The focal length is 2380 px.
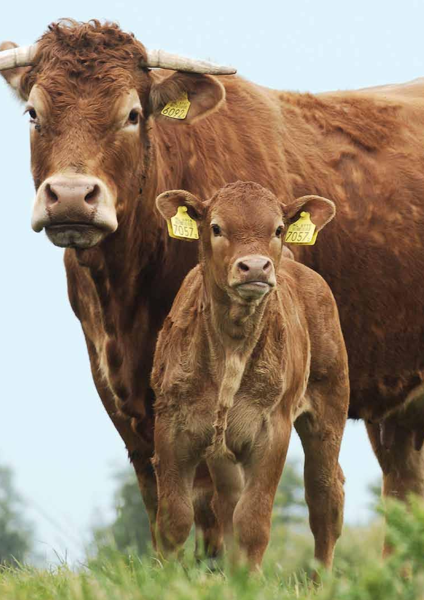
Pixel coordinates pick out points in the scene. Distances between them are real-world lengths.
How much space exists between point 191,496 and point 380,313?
572 centimetres

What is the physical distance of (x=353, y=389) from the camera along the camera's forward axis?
16.9m

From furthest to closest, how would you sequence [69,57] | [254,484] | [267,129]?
[267,129] → [69,57] → [254,484]

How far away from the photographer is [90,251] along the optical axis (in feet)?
46.3

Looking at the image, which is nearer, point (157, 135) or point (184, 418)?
point (184, 418)

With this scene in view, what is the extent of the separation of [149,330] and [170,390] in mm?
3435

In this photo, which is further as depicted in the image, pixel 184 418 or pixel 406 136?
pixel 406 136

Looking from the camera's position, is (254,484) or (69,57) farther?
(69,57)

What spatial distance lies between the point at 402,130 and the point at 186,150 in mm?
3674

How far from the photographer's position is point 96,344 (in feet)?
50.1

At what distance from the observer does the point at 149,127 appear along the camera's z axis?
1422 cm

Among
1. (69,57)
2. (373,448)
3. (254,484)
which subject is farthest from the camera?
(373,448)

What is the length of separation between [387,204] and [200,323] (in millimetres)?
5855

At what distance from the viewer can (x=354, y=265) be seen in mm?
16639

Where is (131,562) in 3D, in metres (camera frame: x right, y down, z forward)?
(-0.34, 1.10, 10.00)

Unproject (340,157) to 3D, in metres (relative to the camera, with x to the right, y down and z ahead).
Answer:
(0.93, -1.03, 17.23)

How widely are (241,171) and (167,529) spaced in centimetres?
478

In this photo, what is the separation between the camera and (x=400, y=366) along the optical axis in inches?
677

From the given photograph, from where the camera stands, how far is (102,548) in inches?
404

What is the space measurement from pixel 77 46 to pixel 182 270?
1762mm

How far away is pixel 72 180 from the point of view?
12.4 meters

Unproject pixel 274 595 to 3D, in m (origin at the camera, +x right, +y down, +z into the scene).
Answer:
(0.23, 1.07, 8.67)

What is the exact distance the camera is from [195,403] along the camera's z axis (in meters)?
11.3
